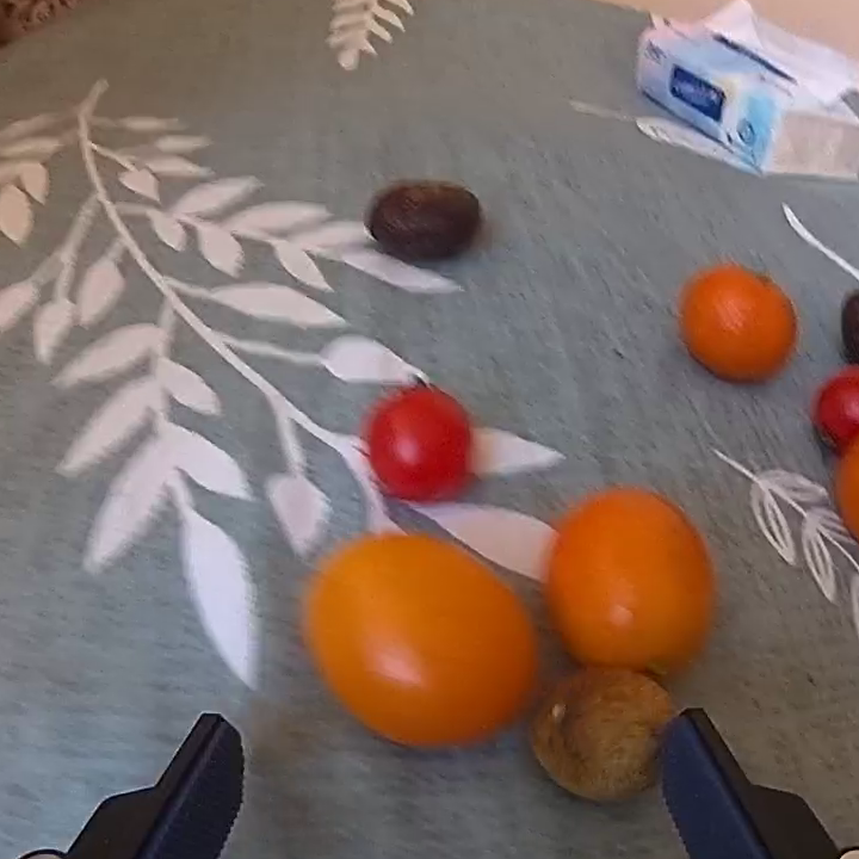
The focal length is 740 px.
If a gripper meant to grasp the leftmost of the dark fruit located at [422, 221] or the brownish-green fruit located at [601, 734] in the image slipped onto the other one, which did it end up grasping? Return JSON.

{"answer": "the brownish-green fruit"}

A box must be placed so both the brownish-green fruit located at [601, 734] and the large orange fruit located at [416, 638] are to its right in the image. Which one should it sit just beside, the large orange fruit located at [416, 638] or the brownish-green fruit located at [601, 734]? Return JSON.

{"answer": "the large orange fruit"}

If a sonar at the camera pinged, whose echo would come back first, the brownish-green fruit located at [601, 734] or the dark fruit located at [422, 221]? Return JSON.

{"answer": "the brownish-green fruit"}

